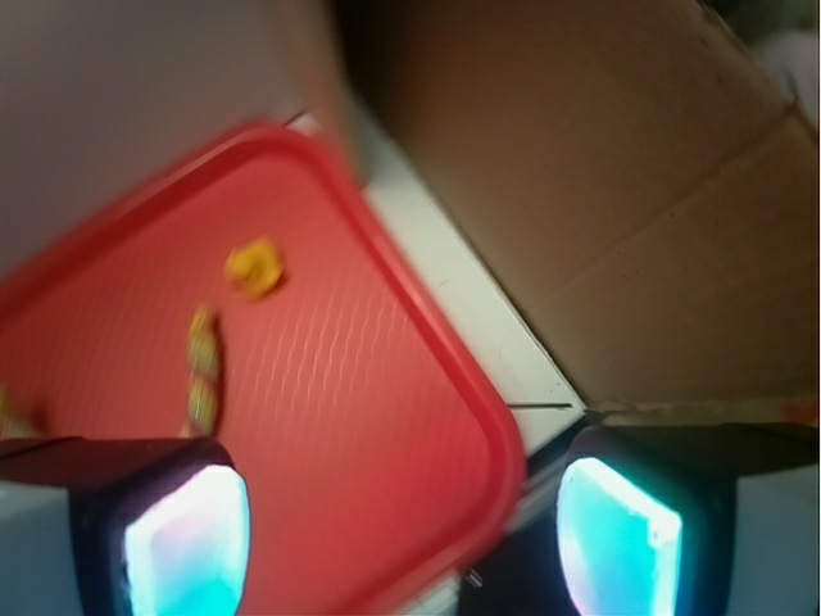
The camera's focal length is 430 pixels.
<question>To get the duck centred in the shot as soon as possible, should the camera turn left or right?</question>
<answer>left</answer>
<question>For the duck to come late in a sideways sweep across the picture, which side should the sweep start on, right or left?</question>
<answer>right</answer>
